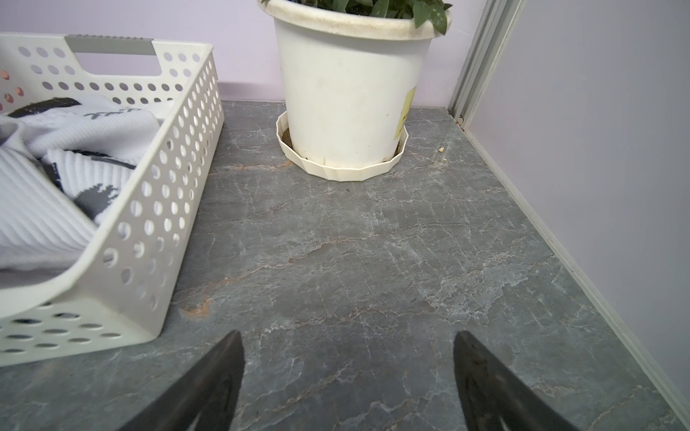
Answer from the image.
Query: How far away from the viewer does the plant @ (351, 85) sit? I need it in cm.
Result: I'd say 20 centimetres.
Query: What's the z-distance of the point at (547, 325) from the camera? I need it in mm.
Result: I'd estimate 185 millimetres.
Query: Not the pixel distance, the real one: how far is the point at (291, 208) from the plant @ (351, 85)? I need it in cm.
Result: Roughly 12 centimetres in a straight line.
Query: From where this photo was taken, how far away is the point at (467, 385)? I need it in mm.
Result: 85 millimetres.
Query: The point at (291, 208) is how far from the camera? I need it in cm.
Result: Looks like 24 centimetres.
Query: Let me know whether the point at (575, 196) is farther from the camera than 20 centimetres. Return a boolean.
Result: true
